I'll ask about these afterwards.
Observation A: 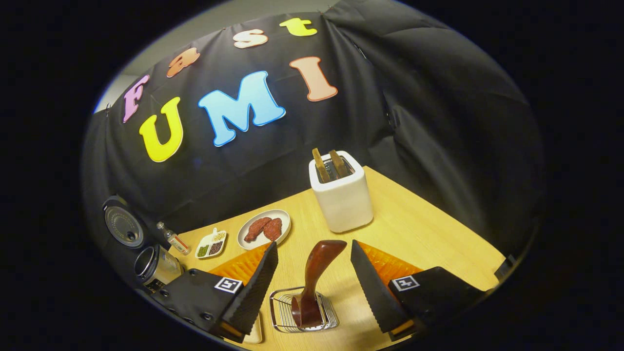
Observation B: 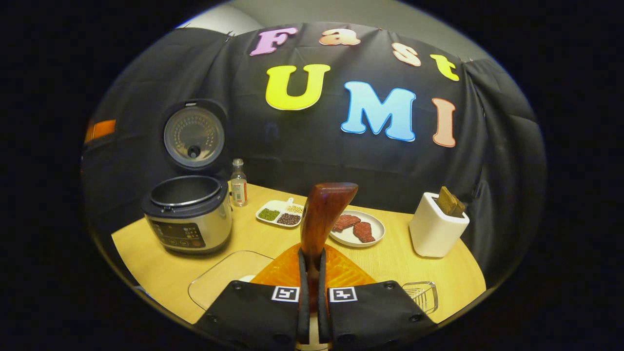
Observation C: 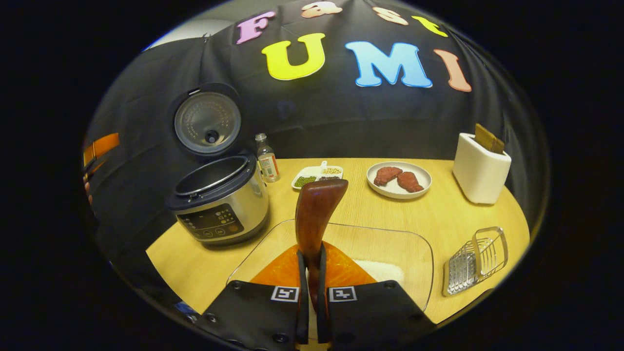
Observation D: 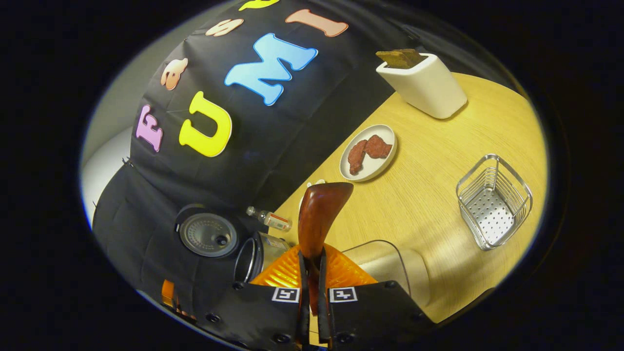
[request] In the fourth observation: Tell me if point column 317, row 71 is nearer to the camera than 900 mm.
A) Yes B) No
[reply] A
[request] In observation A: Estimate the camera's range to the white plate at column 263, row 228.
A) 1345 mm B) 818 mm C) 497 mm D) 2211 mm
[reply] C
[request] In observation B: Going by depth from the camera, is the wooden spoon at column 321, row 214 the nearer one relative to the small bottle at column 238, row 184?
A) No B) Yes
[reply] B
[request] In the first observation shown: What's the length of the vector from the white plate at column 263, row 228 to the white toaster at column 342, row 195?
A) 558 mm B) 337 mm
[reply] B
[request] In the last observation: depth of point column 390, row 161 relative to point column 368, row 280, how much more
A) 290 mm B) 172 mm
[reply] A
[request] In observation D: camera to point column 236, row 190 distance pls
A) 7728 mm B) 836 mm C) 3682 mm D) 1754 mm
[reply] B
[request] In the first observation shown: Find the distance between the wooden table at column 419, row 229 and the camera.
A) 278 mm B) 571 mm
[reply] A
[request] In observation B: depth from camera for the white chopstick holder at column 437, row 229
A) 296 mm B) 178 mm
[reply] A
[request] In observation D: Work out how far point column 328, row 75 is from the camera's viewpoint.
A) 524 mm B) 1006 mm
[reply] A
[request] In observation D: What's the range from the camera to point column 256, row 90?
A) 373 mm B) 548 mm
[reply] B
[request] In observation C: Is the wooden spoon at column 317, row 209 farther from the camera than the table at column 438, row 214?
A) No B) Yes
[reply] A
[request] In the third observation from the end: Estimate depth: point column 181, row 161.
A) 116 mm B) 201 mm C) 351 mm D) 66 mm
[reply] C
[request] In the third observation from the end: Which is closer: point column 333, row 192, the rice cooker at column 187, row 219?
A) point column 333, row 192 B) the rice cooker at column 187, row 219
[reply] A
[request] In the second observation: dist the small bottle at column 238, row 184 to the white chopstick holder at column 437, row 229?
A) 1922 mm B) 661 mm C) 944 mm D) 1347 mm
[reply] B
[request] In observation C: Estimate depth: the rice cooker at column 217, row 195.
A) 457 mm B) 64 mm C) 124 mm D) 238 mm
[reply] D
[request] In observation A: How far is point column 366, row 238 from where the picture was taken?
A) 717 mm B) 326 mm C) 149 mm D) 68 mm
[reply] B
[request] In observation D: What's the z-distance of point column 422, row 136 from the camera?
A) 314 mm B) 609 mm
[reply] A
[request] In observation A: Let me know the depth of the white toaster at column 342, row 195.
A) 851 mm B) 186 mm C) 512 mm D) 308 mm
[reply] D
